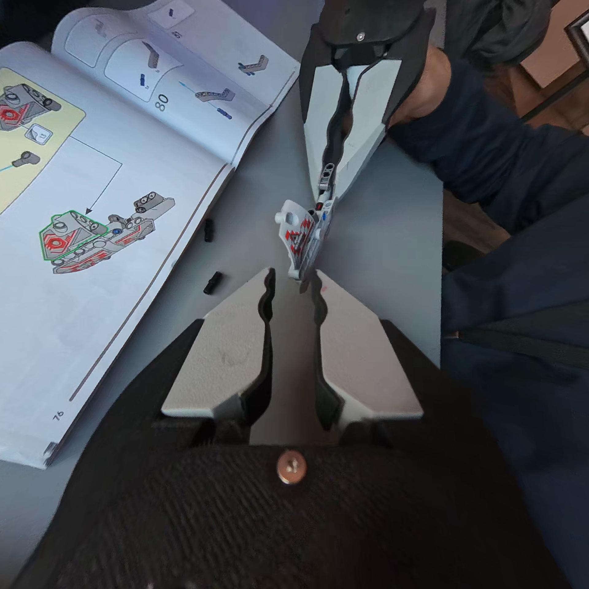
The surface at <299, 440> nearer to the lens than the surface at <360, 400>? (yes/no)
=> No.
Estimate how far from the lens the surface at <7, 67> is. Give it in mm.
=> 131 millimetres.
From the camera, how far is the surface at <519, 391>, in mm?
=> 198 millimetres.
